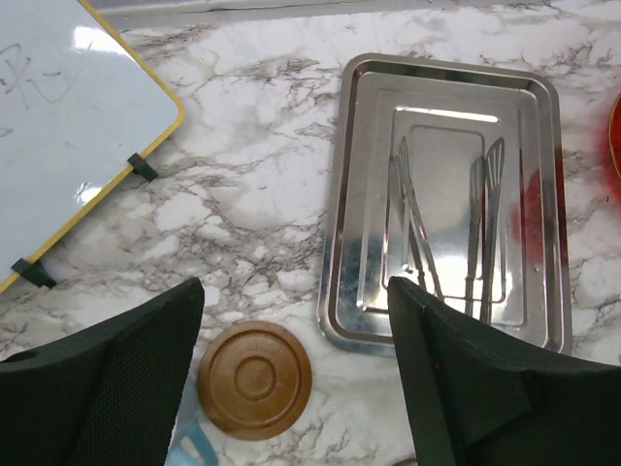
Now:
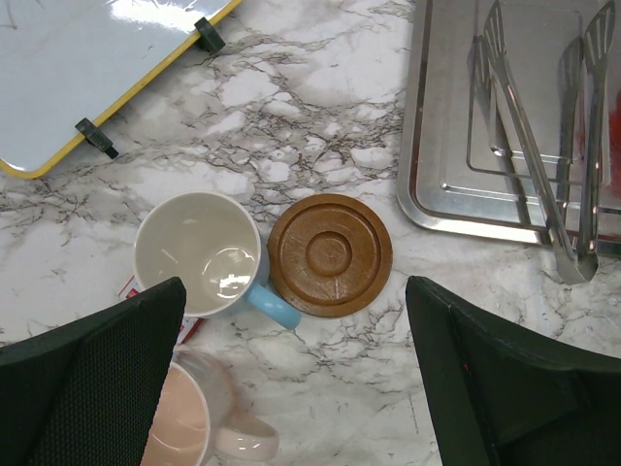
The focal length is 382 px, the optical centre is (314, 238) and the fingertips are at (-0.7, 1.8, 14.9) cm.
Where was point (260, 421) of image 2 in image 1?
out of view
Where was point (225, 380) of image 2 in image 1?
out of view
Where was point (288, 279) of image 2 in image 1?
[218, 404]
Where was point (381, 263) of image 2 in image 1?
[302, 385]
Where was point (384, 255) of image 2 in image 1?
[305, 378]
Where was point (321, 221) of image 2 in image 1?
[249, 346]
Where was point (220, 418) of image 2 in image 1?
out of view
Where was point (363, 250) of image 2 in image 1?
[286, 374]
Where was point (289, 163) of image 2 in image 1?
[220, 287]
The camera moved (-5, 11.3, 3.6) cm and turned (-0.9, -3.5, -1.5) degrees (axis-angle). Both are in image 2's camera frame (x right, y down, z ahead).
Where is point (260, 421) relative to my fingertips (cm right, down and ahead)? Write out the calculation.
In image 1: out of view, so can't triangulate
Depth by eye: about 28.2 cm
Right of the camera: about -4.0 cm
Down from the camera: about 13.7 cm
From the fingertips = (right, down, depth) - fingertips = (-4.0, 13.7, 28.2) - (-0.7, 1.8, 14.9) = (-3.3, 11.9, 13.3) cm
Between the fingers? no
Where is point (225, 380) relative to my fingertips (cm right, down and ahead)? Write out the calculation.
In image 1: out of view, so can't triangulate
Depth by eye: about 29.9 cm
Right of the camera = (x - centre x) * depth / focal length = (225 - 314) * 29.9 / 382 = -7.0 cm
Down from the camera = (y - centre y) * depth / focal length = (380 - 238) * 29.9 / 382 = 11.1 cm
From the fingertips = (right, down, depth) - fingertips = (-7.0, 11.1, 29.9) - (-0.7, 1.8, 14.9) = (-6.3, 9.3, 15.0) cm
Between the fingers? no
